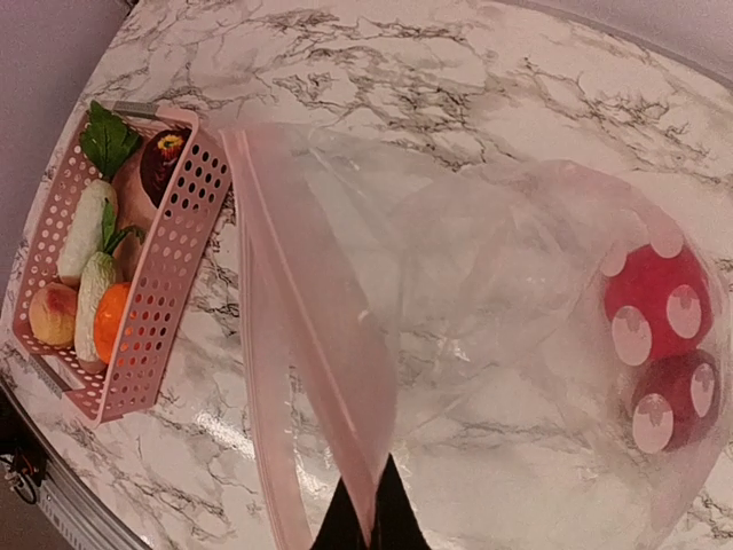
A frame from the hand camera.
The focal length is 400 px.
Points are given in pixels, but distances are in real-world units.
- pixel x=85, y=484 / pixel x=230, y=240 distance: 38.3 centimetres
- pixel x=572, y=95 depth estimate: 29.4 centimetres
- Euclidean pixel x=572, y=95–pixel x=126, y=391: 48.5 centimetres
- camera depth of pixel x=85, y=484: 37.5 centimetres
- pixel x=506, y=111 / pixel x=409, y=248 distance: 15.0 centimetres
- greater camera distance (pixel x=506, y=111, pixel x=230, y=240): Pixel x=230, y=240
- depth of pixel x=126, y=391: 31.0 centimetres
